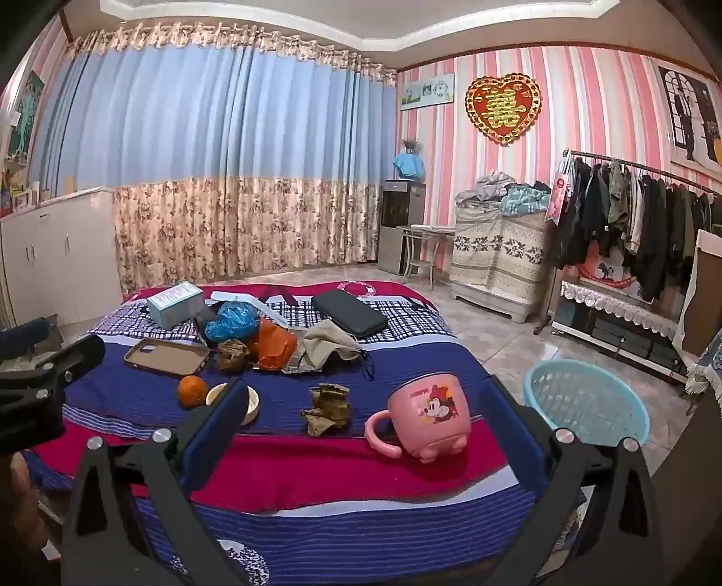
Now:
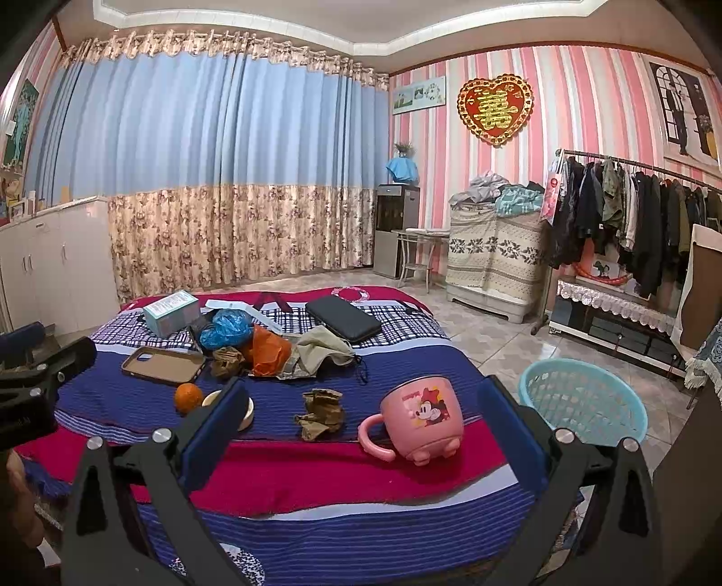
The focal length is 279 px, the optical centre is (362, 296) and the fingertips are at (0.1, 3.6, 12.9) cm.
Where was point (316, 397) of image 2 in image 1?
[323, 392]
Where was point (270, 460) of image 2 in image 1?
[275, 455]
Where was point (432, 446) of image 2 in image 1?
[440, 444]
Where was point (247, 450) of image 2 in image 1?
[252, 444]
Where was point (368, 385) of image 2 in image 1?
[375, 380]
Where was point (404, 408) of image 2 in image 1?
[413, 405]
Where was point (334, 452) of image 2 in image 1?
[340, 448]
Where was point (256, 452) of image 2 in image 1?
[261, 446]
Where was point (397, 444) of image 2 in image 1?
[404, 441]
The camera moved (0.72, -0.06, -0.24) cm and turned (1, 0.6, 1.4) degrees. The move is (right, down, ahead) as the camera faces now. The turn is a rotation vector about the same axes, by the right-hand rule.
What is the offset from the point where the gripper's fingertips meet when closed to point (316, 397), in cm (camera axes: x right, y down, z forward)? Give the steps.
Match in image 1: (323, 392)
Lens distortion: small
Corrected for the turn = (323, 392) rotated by (-1, -0.6, -1.4) degrees = (322, 399)
Parallax in x = 322 - 316 = 6 px, too small to triangulate
Depth ≈ 27.2 cm
Right of the camera ≈ -4.7 cm
Down from the camera ≈ 10.4 cm
From the fingertips = (right, down, depth) - fingertips = (-4.7, 10.4, 27.2) - (0.1, 3.6, 12.9) = (-4.8, 6.8, 14.3) cm
If I closed now, would that point be between the fingertips? no
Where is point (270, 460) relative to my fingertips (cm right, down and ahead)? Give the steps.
Match in image 1: (275, 455)
Lens distortion: too large to triangulate
Depth ≈ 22.3 cm
Right of the camera ≈ -8.8 cm
Down from the camera ≈ 15.7 cm
From the fingertips = (right, down, depth) - fingertips = (-8.8, 15.7, 22.3) - (0.1, 3.6, 12.9) = (-8.9, 12.1, 9.4) cm
If I closed now, would that point be between the fingertips? no
